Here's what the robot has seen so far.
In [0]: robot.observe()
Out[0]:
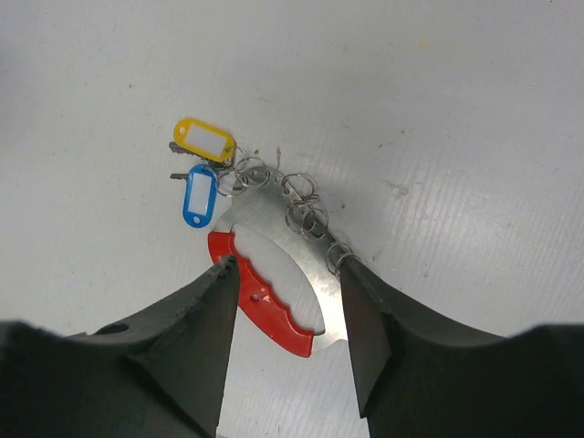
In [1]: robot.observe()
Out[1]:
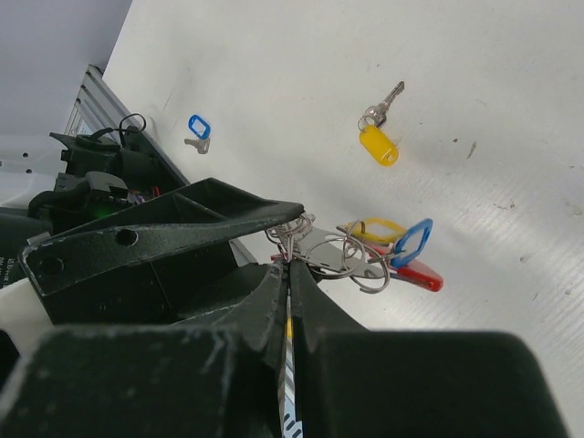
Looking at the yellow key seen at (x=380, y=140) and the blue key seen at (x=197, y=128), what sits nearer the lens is the yellow key.
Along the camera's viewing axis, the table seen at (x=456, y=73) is 31 centimetres out.
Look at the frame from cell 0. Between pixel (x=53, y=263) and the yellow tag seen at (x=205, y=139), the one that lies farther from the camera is pixel (x=53, y=263).
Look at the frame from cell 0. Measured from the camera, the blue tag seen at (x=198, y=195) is 27 centimetres away.
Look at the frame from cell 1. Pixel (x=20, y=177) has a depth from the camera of 38 centimetres.
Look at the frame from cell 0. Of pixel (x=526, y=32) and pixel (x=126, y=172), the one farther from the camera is pixel (x=126, y=172).
